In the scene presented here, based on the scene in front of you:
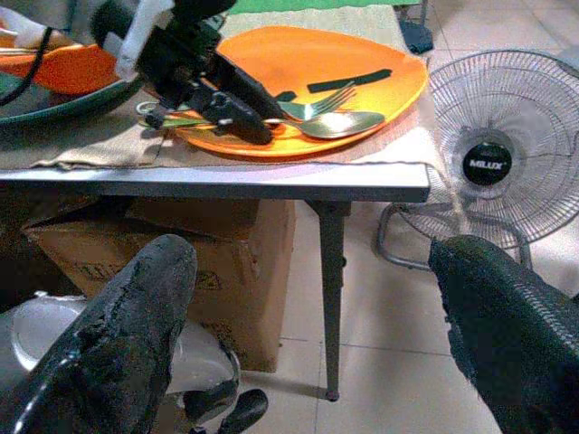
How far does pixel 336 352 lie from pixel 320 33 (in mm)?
465

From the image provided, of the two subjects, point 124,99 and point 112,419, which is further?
point 124,99

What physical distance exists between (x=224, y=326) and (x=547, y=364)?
2.204 ft

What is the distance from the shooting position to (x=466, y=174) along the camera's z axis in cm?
78.9

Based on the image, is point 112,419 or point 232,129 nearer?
point 112,419

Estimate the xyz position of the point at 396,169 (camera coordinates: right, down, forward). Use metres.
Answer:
(0.077, -0.031, 0.261)

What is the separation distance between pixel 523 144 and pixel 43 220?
0.893 m

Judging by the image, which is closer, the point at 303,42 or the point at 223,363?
the point at 303,42

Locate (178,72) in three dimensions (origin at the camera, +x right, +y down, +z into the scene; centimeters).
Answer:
(-7.1, -9.2, 24.1)

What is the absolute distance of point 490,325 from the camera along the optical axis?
7.4cm

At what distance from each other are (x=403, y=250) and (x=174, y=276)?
38.89 inches

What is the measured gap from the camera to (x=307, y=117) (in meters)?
0.300

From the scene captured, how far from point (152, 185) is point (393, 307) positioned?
778mm

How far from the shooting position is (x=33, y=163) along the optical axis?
0.958 ft

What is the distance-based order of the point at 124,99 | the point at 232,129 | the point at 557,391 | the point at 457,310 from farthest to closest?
the point at 124,99, the point at 232,129, the point at 457,310, the point at 557,391

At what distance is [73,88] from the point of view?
1.140 feet

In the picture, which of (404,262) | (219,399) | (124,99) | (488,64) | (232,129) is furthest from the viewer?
(404,262)

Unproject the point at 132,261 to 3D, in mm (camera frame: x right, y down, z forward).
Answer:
(-34, 11, 81)

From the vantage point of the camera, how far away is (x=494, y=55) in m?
0.758

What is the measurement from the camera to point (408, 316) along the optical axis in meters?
0.896

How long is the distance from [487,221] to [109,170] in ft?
2.784

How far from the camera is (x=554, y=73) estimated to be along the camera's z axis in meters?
0.719

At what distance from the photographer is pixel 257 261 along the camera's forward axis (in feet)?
1.916
